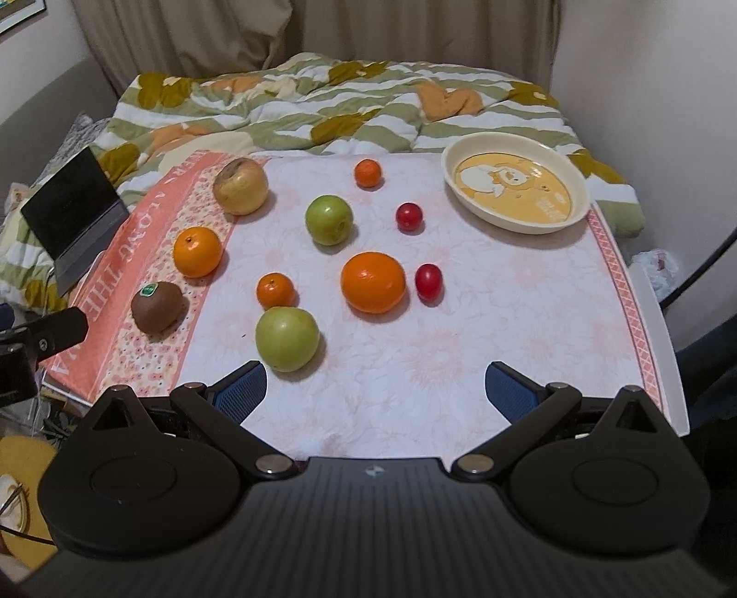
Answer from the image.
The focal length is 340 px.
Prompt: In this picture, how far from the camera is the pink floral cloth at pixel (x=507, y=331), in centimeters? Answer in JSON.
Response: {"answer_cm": 30.0}

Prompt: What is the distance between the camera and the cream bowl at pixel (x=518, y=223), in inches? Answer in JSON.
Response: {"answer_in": 13.1}

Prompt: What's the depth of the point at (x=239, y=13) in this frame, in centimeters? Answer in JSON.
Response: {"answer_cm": 98.7}

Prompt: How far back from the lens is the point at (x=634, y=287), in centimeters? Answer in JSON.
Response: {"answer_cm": 29.7}

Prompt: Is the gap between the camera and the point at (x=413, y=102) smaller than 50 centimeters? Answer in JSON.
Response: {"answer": false}

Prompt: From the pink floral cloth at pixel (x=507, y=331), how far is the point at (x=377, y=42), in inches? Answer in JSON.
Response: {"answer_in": 57.4}

